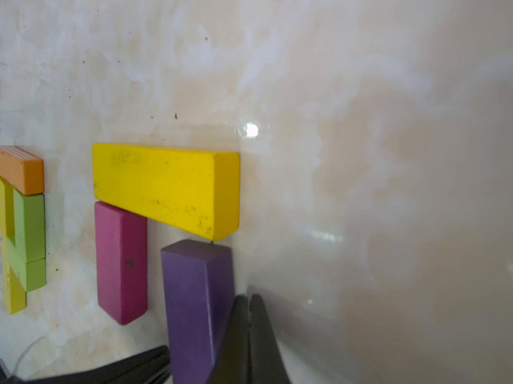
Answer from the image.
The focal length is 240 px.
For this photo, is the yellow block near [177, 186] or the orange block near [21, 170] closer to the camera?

yellow block

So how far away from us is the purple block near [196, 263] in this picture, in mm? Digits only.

92

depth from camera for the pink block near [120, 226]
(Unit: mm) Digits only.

125

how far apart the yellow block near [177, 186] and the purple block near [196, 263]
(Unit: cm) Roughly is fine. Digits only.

3

